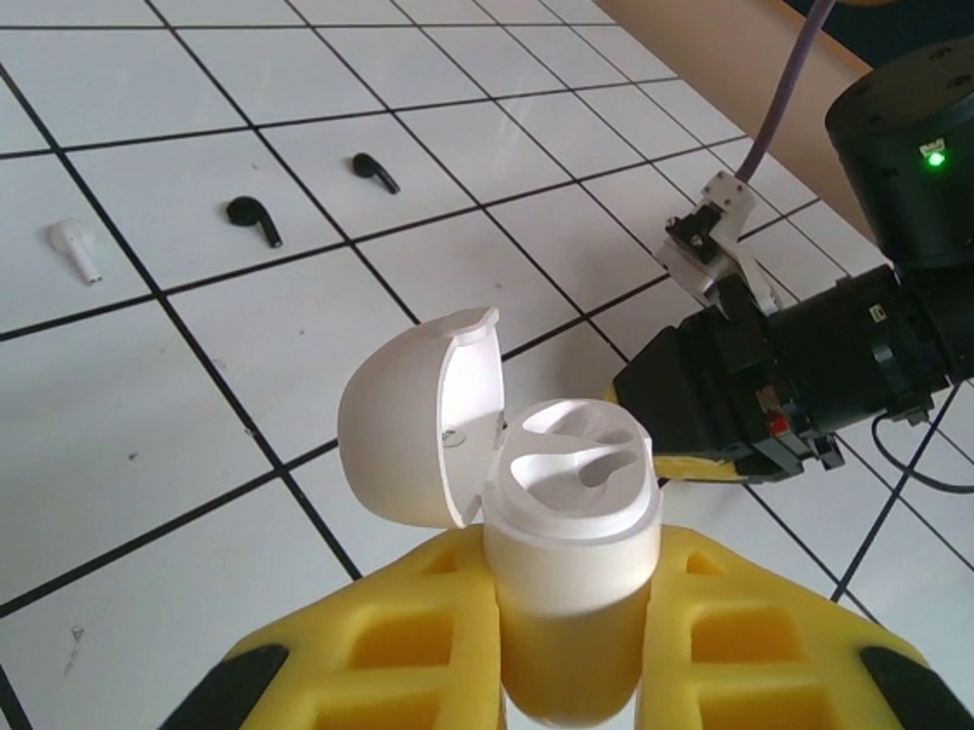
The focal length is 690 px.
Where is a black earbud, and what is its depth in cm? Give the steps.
Pixel: (245, 210)
Opposite edges: (229, 202), (277, 230)
Apparent span = √((277 − 229)² + (230 − 202)²) = 56 px
Actual span ≈ 2.8 cm
Depth = focal length × actual span / apparent span = 690 × 2.8 / 56 = 34.5 cm
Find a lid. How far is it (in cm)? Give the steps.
Pixel: (422, 406)
Opposite edges: (421, 325), (421, 524)
Apparent span = 524 − 325 = 199 px
Actual span ≈ 2.7 cm
Depth = focal length × actual span / apparent span = 690 × 2.7 / 199 = 9.4 cm
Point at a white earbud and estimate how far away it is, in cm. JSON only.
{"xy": [71, 236], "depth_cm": 29.1}
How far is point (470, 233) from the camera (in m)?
0.417
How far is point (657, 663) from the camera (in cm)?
6.7
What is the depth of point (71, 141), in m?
0.334
